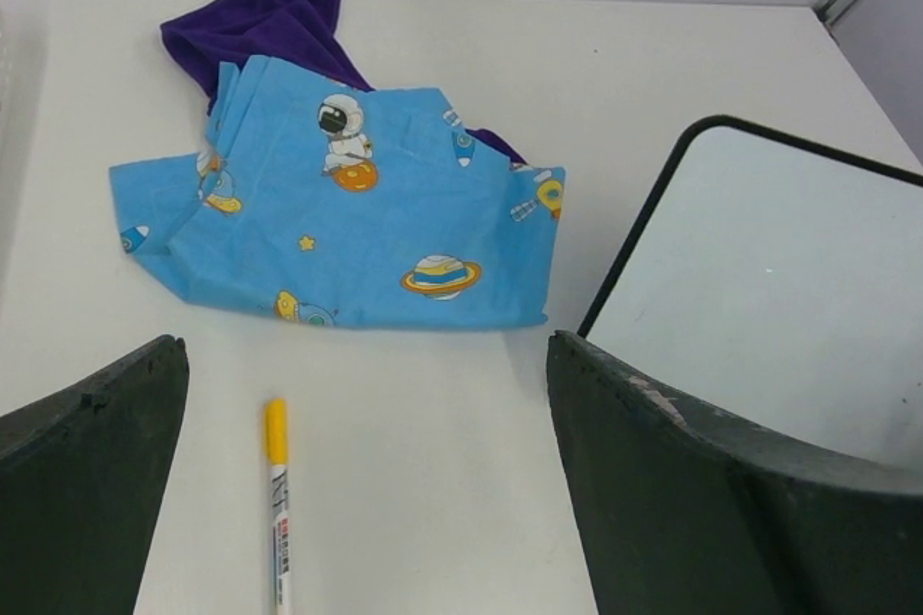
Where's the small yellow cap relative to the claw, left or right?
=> left
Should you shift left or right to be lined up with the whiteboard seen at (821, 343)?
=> right
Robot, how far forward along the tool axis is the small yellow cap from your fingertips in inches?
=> 4.2
